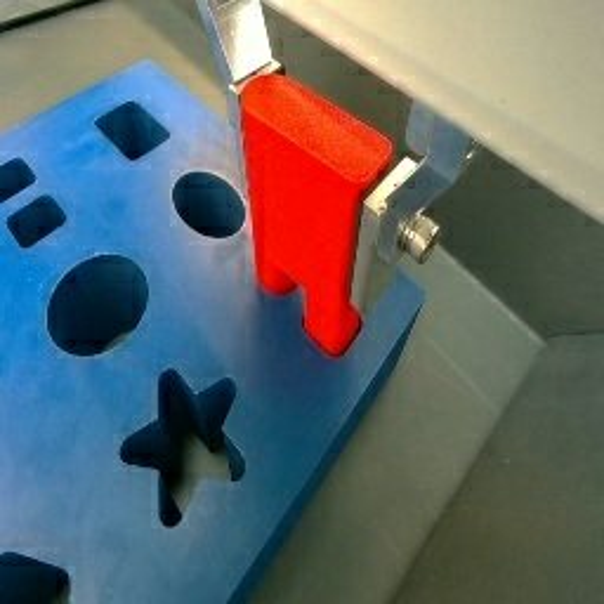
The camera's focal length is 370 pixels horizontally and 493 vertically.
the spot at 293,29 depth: 303 millimetres
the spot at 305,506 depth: 160 millimetres
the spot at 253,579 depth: 129 millimetres
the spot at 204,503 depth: 122 millimetres
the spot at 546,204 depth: 212 millimetres
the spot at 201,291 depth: 165 millimetres
